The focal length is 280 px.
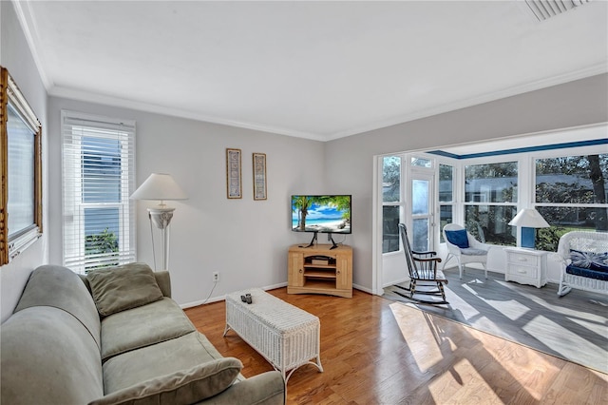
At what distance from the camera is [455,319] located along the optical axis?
319cm

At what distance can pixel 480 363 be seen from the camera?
2.34 metres

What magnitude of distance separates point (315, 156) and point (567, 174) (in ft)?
13.4

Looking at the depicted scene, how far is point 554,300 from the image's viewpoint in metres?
3.79

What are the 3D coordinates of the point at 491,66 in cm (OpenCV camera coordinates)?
(148, -108, 225)

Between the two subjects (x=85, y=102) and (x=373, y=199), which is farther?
(x=373, y=199)

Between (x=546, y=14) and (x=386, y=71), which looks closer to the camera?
(x=546, y=14)

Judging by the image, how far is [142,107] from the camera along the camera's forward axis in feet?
10.3

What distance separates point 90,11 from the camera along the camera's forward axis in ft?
5.31

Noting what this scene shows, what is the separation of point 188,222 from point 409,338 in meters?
2.75

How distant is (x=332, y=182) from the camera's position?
473cm

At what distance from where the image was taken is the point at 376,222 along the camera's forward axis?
407cm

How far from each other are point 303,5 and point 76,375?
198 centimetres

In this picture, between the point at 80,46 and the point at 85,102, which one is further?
the point at 85,102

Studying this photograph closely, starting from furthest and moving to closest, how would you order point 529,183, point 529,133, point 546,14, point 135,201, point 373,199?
point 529,183 → point 373,199 → point 135,201 → point 529,133 → point 546,14

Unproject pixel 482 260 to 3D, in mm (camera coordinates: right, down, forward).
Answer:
(3046, 999, 4859)

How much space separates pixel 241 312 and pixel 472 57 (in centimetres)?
278

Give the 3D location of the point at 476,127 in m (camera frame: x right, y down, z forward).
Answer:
(1.79, -0.77, 2.94)

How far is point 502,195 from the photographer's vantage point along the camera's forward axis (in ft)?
17.7

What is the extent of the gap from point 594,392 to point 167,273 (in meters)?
3.41

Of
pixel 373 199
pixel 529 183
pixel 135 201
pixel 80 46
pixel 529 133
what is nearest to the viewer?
pixel 80 46

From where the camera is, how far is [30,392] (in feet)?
2.80

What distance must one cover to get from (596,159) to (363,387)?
5.04 meters
